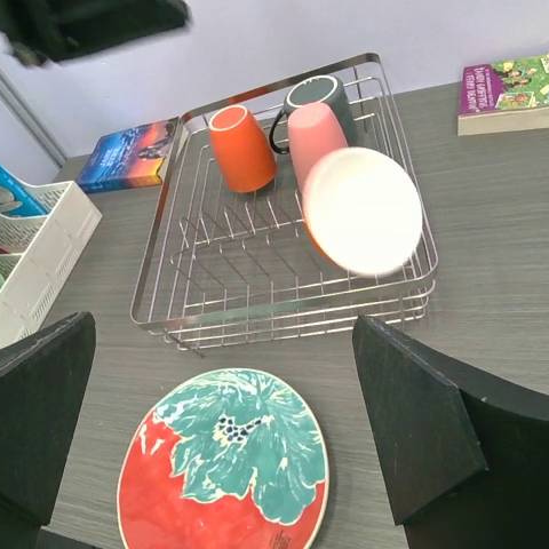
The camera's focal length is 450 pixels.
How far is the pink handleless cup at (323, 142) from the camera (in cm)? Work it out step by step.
Actual size ≈ 6.6 cm
Edge pixels: (290, 151), (345, 137)
Apparent size = √((345 − 290)² + (151 − 137)²) = 57 px
Distance = focal length × actual size ÷ apparent size = 450 × 6.6 ÷ 57 = 52.1 cm
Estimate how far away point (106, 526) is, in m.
0.46
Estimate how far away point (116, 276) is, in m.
0.70
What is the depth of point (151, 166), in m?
0.82
